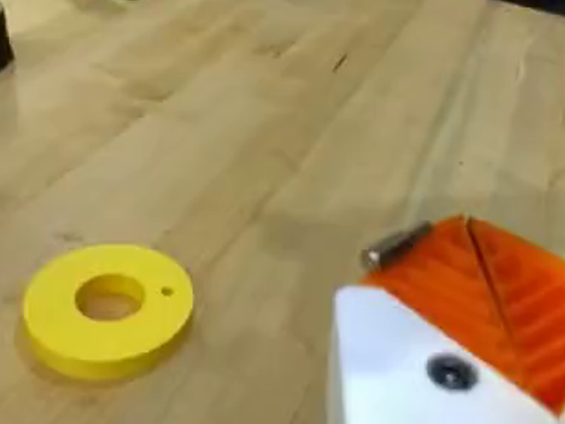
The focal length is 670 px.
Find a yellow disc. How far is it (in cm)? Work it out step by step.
Position in the image: (92, 347)
Edges: (24, 312), (191, 312)
Size in pixels = 191 - 24 = 167 px
Actual size ≈ 8.6 cm
Depth = focal length * actual size / size in pixels = 670 * 8.6 / 167 = 34.5 cm
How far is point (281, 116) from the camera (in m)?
0.583
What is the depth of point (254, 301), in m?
0.397
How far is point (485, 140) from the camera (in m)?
0.598
